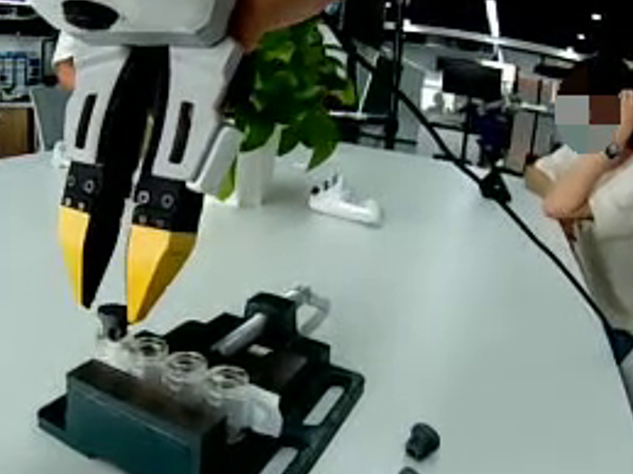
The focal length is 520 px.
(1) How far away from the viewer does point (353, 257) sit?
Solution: 0.595 meters
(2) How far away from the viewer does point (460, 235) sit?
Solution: 0.781 meters
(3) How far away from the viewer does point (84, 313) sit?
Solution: 0.369 meters
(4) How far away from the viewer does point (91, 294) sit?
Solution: 0.231 meters
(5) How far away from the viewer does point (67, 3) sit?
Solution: 0.158 meters
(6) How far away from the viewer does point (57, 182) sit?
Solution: 0.844 meters
